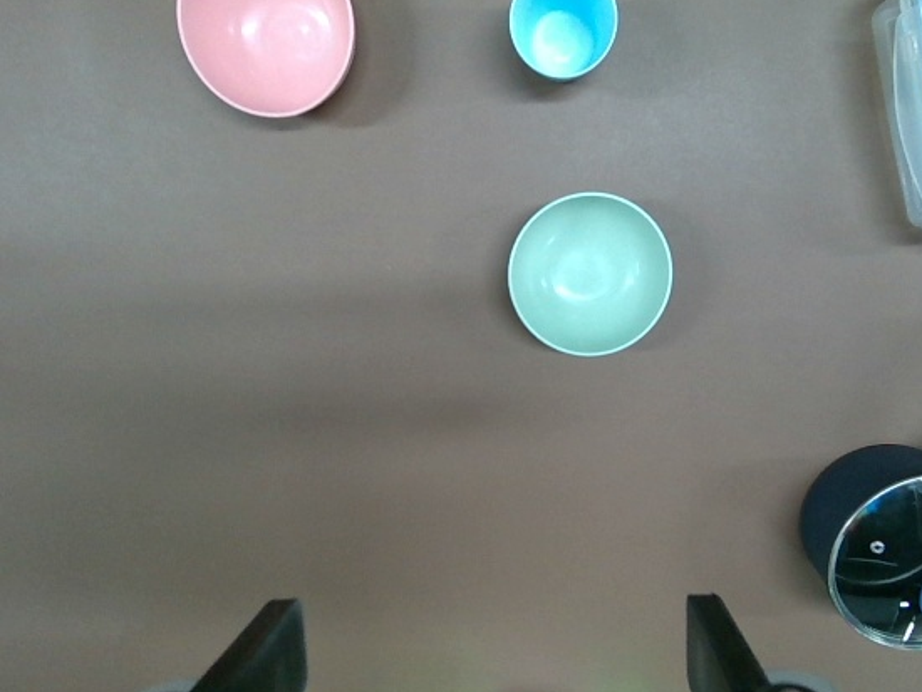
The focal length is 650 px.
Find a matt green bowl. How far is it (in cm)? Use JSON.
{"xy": [590, 272], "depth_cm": 57.6}
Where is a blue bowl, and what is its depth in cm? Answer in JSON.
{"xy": [564, 12], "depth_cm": 51.5}
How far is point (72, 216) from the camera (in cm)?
58.4
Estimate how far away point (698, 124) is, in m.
0.55
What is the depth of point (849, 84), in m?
0.54
